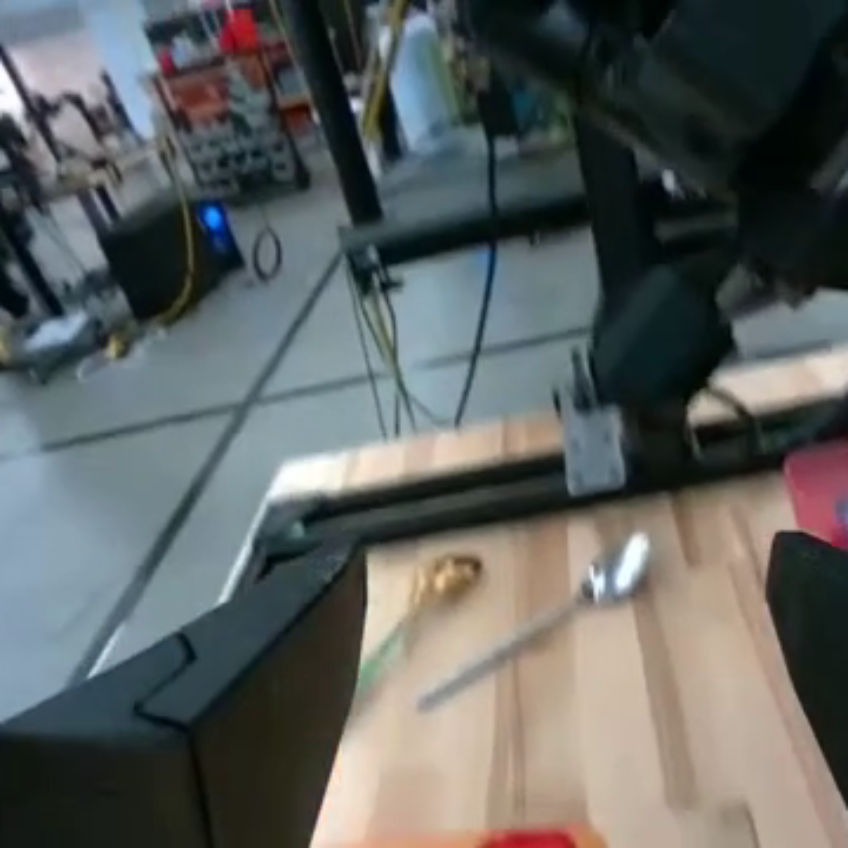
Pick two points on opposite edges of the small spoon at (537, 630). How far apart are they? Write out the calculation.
Physical size ≈ 20.2 cm
Endpoints: (421, 711), (652, 552)
Apparent size = √((652 - 421)² + (711 - 552)²) = 280 px
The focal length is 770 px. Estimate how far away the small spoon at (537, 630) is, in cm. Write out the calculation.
Distance from the camera = focal length · physical size / apparent size = 770 · 20.2 / 280 = 55.5 cm
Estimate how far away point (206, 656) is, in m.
0.069
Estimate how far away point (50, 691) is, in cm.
207.4
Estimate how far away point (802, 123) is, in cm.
21.1
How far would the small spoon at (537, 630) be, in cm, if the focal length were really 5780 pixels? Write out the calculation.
Distance from the camera = focal length · physical size / apparent size = 5780 · 20.2 / 280 = 417.0 cm
